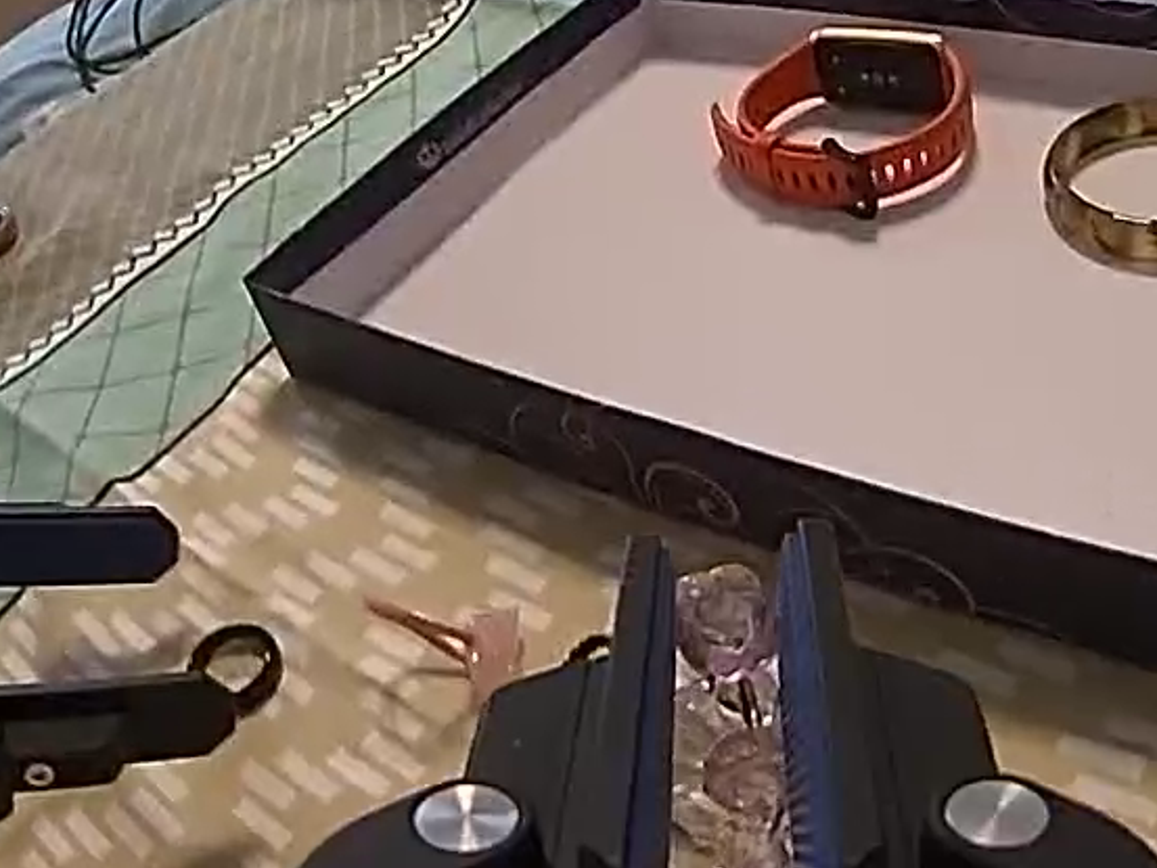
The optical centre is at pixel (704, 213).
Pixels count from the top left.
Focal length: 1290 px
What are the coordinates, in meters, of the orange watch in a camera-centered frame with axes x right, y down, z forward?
(0.050, -0.054, 0.365)
